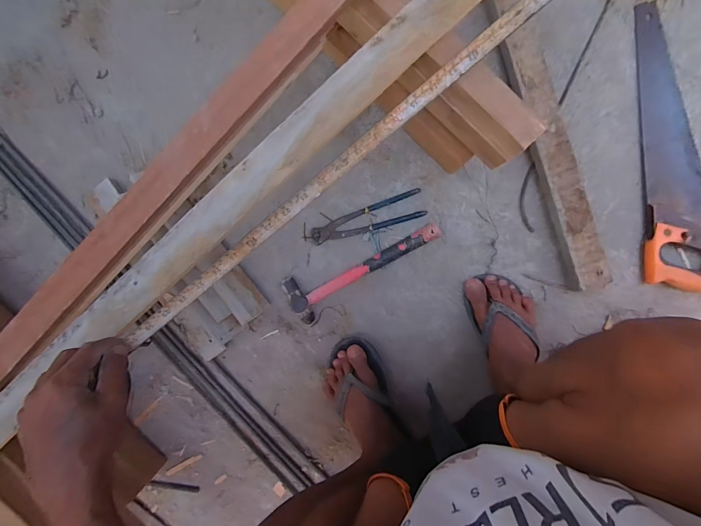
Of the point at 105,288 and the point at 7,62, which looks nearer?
the point at 105,288

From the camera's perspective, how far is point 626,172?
2.024ft

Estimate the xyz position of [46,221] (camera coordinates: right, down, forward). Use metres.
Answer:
(-0.591, -0.082, 0.674)

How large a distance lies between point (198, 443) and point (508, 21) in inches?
32.99

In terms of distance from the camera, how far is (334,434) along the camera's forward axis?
26.94 inches

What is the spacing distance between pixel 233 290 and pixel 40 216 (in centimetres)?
40.9

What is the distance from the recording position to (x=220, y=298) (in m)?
0.645

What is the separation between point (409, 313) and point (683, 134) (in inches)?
22.35

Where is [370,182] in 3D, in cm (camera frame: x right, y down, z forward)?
(3.8, -15.4, 66.2)

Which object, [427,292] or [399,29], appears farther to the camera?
[427,292]

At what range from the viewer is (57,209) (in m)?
0.685

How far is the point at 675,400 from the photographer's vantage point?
21.0cm

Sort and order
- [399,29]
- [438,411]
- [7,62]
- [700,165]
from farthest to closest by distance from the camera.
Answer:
[7,62], [700,165], [438,411], [399,29]

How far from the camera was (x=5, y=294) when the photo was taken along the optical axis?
69.5 cm

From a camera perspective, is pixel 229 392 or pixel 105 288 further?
pixel 229 392

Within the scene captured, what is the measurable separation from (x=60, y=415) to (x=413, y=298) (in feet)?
1.721

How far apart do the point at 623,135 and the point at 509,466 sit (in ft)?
2.046

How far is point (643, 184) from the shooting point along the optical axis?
2.014ft

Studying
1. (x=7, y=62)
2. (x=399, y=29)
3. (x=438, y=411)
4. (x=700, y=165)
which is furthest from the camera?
(x=7, y=62)

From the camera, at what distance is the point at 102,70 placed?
26.99 inches

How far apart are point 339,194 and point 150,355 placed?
48.0 centimetres

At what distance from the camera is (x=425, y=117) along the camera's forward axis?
21.47 inches

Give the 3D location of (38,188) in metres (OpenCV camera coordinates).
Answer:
(-0.621, -0.149, 0.690)
